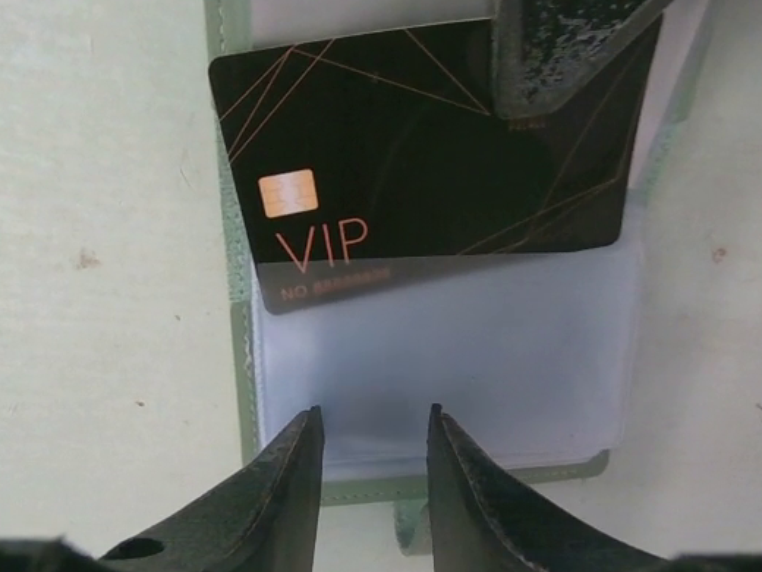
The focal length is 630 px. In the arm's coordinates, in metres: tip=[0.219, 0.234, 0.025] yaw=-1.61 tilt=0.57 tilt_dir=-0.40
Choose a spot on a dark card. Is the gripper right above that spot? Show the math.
Dark card: at (384, 173)
Spot straight below the gripper: (367, 413)
Offset right in the picture ≈ 0.003 m
Offset up in the picture ≈ 0.056 m
Picture right, in the arm's axes = (cos(yaw), sin(yaw)) = (cos(-1.61), sin(-1.61)) = (-0.039, -0.999)
Picture up, in the arm's axes = (-sin(yaw), cos(yaw)) = (0.999, -0.039)
Move = offset right × picture right + offset up × picture up = 0.003 × (-0.039, -0.999) + 0.056 × (0.999, -0.039) = (0.056, -0.005) m
Target = tip + move = (0.219, 0.234) + (0.056, -0.005) = (0.275, 0.229) m
Distance to move = √(0.056² + (-0.005)²) = 0.056 m
Lined up (within 0.02 m)? 0.056 ≥ 0.02, so no
